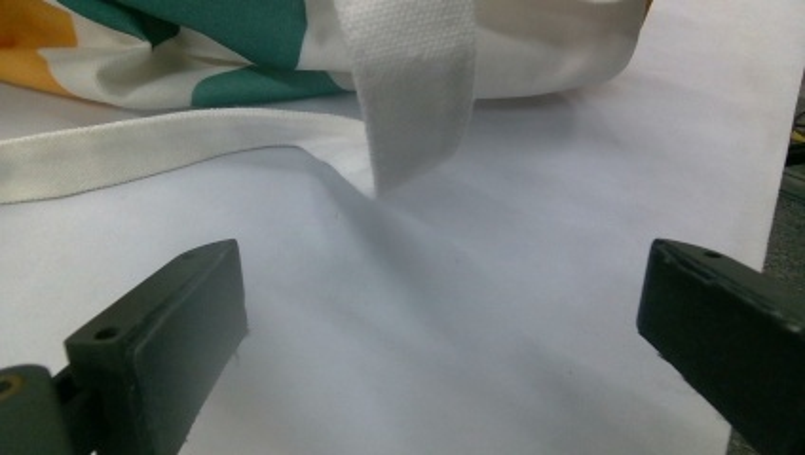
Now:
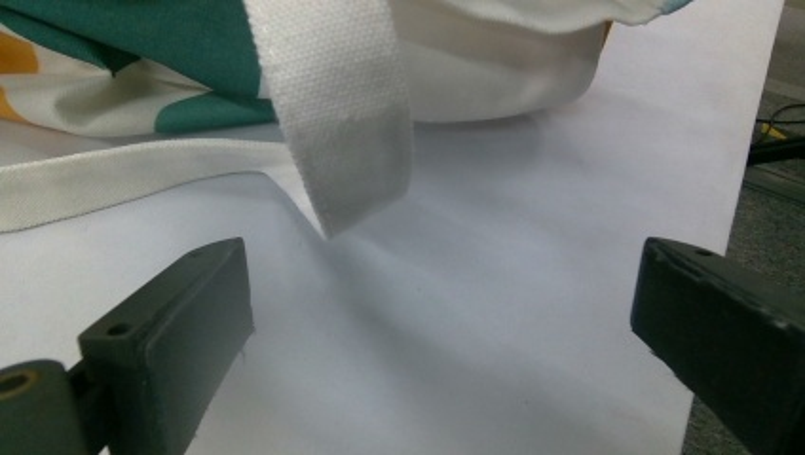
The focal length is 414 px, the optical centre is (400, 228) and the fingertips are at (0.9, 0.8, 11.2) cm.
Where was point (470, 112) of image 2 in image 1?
[509, 87]
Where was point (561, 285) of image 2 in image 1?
[596, 262]
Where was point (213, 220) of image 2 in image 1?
[248, 192]
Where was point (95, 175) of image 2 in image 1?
[135, 144]
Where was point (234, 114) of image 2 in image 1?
[269, 89]
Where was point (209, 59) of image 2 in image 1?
[252, 28]
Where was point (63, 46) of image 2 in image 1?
[106, 17]
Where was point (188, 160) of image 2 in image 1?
[225, 130]
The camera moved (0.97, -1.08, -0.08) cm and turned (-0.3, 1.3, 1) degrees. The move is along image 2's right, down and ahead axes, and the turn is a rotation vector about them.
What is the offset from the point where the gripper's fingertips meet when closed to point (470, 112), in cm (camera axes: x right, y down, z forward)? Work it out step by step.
Match in image 1: (509, 87)
Lens distortion: small
Corrected for the turn = (509, 87) rotated by (0.3, -1.3, -1) degrees = (497, 84)
Shift in y = 84 − 112 = -28 px
Pixels from centre = 84 − 228 = -144 px
Depth = (focal length × move down − pixels from centre × move ahead) ÷ shift = (414 × (-1.08) − (-144) × (-0.08)) ÷ (-28) = (-447.12 − 11.52) ÷ (-28) = -458.64 ÷ (-28) = 16.4 cm
Right of the camera = (x − centre x) × depth ÷ focal length = (470 − 400) × 16.4 ÷ 414 = 2.8 cm
Down from the camera = (y − centre y) × depth ÷ focal length = (112 − 228) × 16.4 ÷ 414 = -4.6 cm
From the fingertips = (right, down, depth) − fingertips = (2.8, -4.6, 16.4) − (0.9, 0.8, 11.2) = (1.9, -5.4, 5.2) cm
Is that point where the fingertips would close? no
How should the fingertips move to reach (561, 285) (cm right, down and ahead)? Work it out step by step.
Match in image 1: (596, 262)
Lens distortion: small
Corrected for the turn = (596, 262) rotated by (0.3, -1.3, -1) degrees = (585, 256)
Shift in y = 256 − 285 = -29 px
Pixels from centre = 256 − 228 = 28 px
Depth = (focal length × move down − pixels from centre × move ahead) ÷ shift = (414 × (-1.08) − 28 × (-0.08)) ÷ (-29) = (-447.12 − (-2.24)) ÷ (-29) = -444.88 ÷ (-29) = 15.3 cm
Right of the camera = (x − centre x) × depth ÷ focal length = (561 − 400) × 15.3 ÷ 414 = 6.0 cm
Down from the camera = (y − centre y) × depth ÷ focal length = (285 − 228) × 15.3 ÷ 414 = 2.1 cm
From the fingertips = (right, down, depth) − fingertips = (6.0, 2.1, 15.3) − (0.9, 0.8, 11.2) = (5.1, 1.3, 4.1) cm
Is that point where the fingertips would close? no
